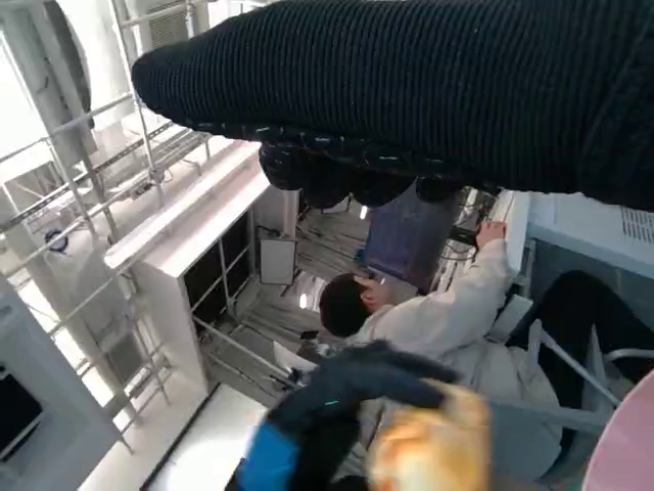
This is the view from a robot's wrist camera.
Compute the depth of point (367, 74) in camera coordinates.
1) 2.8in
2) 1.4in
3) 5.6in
1) 2.8in
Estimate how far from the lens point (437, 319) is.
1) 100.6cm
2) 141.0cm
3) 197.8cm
1) 100.6cm
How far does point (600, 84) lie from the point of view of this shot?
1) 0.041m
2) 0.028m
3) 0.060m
3) 0.060m
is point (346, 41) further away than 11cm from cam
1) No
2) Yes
1) No
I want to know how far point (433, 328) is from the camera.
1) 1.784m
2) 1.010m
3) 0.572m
2) 1.010m
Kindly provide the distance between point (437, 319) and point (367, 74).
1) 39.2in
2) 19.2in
1) 39.2in
